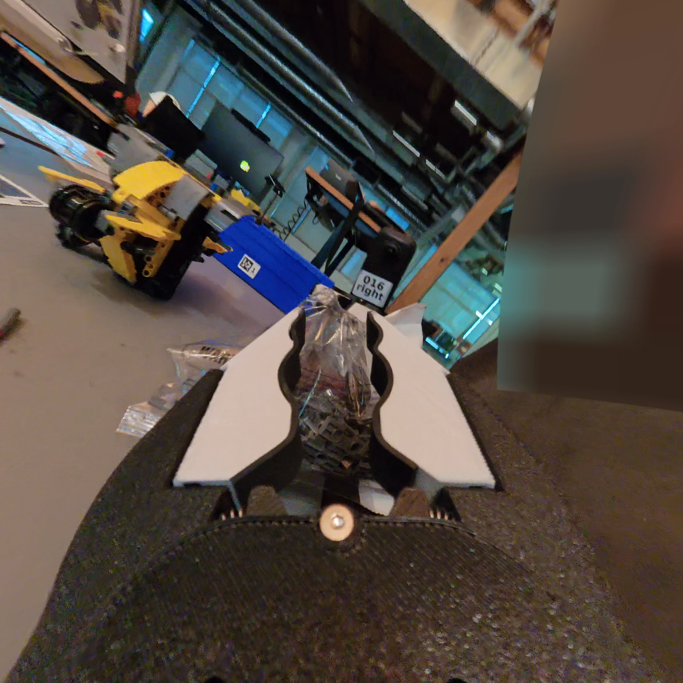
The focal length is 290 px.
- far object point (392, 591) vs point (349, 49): Point (349, 49)
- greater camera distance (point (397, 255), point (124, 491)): Point (397, 255)
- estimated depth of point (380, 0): 2173 millimeters
